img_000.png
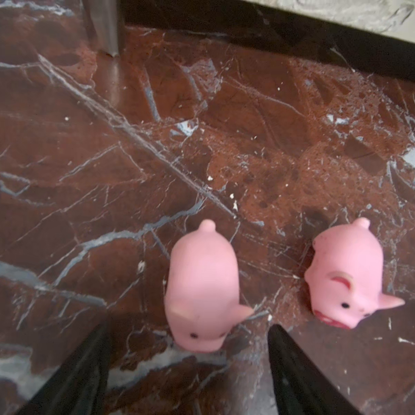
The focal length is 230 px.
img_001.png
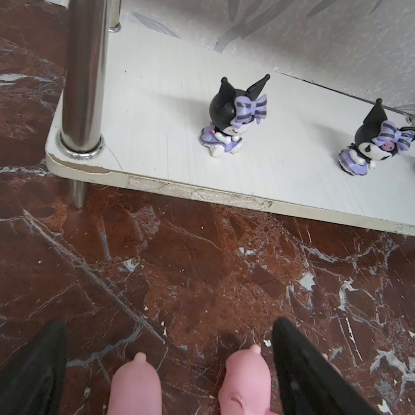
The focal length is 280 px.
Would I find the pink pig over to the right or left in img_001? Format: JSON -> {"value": "left"}
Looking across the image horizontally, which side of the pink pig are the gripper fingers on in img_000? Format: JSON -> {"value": "left"}
